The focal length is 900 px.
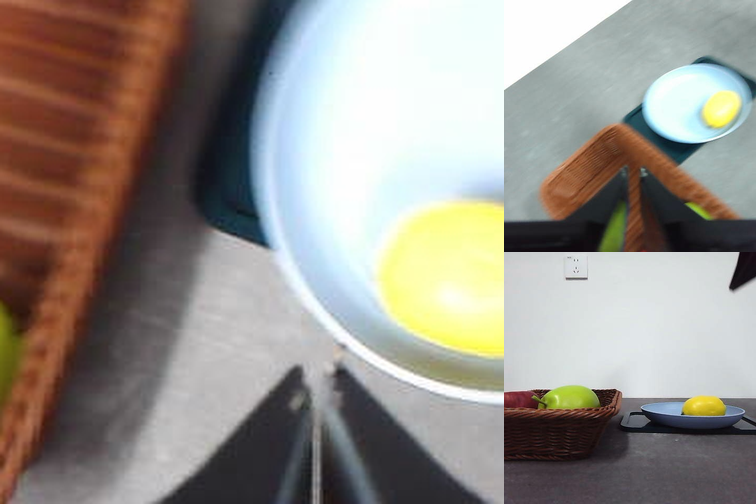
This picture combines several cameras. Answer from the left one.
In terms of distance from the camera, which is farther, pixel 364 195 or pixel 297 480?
pixel 364 195

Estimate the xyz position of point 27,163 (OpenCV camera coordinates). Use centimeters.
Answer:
(-10.7, -4.2, 43.9)

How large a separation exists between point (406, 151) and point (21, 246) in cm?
18.6

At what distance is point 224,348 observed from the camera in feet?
1.277

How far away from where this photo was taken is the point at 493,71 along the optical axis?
357 mm

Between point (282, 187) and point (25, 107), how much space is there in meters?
0.156

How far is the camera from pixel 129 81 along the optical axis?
1.185ft

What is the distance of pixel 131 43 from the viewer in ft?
1.410

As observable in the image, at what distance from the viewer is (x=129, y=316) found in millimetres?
411

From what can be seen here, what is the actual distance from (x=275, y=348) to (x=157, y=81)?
0.120 m

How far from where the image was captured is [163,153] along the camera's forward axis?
42.1 cm

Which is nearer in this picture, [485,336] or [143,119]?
[485,336]

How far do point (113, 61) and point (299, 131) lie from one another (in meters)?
0.113

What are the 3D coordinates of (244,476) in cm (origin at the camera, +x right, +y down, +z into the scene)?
(-0.1, 2.3, 9.6)

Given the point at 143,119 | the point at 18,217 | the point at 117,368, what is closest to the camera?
the point at 143,119

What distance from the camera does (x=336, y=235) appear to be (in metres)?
0.361

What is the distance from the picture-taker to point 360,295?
0.349m

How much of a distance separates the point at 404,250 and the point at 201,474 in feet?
0.730

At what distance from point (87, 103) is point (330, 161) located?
131 millimetres

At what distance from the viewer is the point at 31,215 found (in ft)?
1.417

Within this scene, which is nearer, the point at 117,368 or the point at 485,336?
the point at 485,336

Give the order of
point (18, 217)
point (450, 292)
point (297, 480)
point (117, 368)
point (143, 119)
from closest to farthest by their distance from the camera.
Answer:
point (297, 480) → point (450, 292) → point (143, 119) → point (117, 368) → point (18, 217)

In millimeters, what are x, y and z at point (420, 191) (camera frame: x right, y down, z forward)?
(68, -24, 361)
